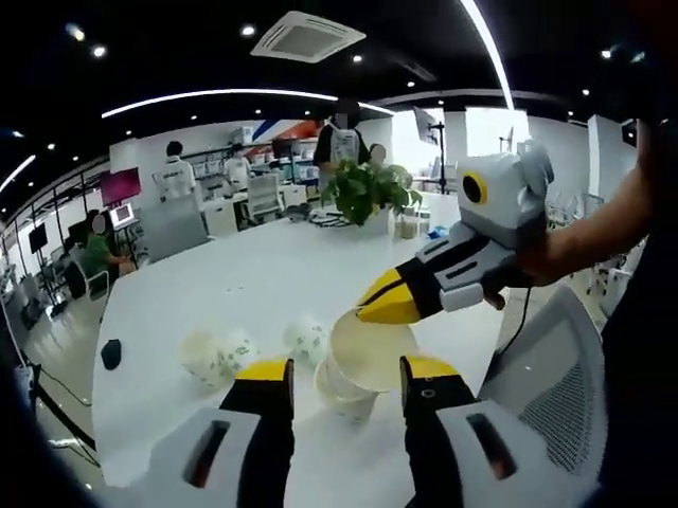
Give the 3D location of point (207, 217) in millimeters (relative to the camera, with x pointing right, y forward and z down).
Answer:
(-1739, 2435, -456)

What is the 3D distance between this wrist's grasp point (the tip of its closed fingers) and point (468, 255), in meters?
0.134

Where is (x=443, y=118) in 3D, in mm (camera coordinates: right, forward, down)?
(2586, 4663, -3543)

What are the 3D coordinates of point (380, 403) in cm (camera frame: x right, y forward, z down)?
(5.1, 26.1, 21.1)

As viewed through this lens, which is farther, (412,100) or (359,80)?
(412,100)

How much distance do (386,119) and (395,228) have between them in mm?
6022

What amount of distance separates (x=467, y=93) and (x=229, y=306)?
5.636 meters

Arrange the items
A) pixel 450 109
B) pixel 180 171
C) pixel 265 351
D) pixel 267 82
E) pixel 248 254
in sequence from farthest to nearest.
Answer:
pixel 450 109
pixel 267 82
pixel 180 171
pixel 248 254
pixel 265 351

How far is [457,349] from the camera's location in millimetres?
334

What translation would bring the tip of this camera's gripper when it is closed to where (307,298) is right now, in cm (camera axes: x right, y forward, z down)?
(-8.5, 39.9, 5.8)

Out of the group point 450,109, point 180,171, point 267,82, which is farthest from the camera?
point 450,109

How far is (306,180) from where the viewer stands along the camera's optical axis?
5.315 m

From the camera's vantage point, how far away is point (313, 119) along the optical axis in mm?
5865

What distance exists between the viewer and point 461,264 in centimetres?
15.8

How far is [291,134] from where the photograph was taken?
5.652 m

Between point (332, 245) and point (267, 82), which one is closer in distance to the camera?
point (332, 245)

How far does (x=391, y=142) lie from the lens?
554.0cm

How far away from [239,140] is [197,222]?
448.3cm

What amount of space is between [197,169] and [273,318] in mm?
5131

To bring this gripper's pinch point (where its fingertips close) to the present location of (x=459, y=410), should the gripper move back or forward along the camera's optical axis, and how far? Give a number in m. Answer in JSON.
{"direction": "back", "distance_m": 0.069}

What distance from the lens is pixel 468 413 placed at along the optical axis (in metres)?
0.051

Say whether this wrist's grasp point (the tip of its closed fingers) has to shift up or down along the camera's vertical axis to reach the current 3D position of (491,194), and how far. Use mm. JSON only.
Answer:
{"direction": "up", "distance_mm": 93}

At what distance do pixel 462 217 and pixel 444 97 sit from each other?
6.132 meters

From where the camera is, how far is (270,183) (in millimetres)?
2971

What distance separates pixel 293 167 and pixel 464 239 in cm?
439.6

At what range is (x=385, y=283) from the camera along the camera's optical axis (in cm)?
18.5

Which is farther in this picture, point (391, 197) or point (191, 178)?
point (191, 178)
